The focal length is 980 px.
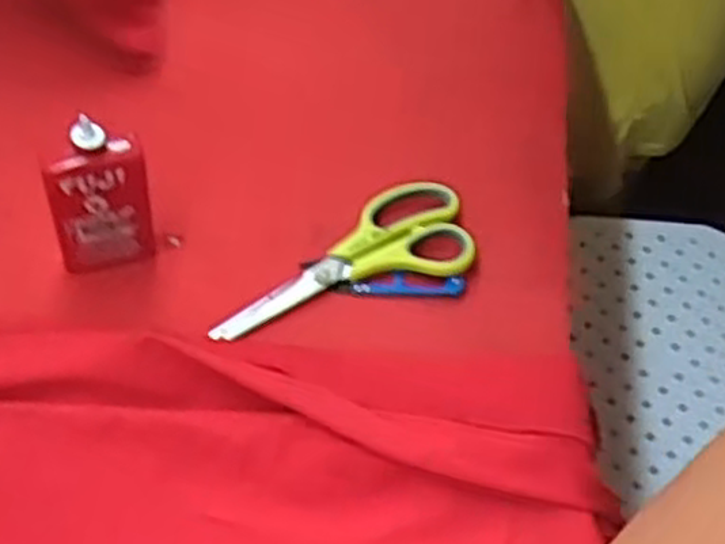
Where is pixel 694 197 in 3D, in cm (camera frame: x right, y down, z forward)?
(65.7, -14.8, 194.1)

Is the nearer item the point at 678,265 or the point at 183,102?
the point at 183,102

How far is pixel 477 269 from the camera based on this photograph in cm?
62.9

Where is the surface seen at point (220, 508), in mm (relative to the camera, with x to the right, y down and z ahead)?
(-72, 120, 494)

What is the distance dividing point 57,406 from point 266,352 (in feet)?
0.403

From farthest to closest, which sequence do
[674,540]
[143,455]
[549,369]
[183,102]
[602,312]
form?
[602,312] > [183,102] > [549,369] > [143,455] > [674,540]

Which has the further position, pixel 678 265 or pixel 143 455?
pixel 678 265

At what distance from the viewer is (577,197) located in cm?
99.0

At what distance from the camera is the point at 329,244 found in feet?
2.130

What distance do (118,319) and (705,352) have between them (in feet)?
1.721

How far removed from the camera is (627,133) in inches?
37.26

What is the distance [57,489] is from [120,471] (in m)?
0.031

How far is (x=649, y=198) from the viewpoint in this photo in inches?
76.64

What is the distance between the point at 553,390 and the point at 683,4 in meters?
0.461

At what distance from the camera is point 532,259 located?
65.1cm

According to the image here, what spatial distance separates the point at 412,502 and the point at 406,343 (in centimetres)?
11.3

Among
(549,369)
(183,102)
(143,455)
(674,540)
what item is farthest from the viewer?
(183,102)

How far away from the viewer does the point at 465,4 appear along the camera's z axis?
747mm

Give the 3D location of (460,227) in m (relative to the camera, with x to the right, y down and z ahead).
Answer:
(0.065, -0.029, 0.641)

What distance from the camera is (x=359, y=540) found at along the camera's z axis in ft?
1.626

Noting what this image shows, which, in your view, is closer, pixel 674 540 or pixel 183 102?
pixel 674 540

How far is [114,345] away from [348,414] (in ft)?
0.422

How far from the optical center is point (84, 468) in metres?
0.490
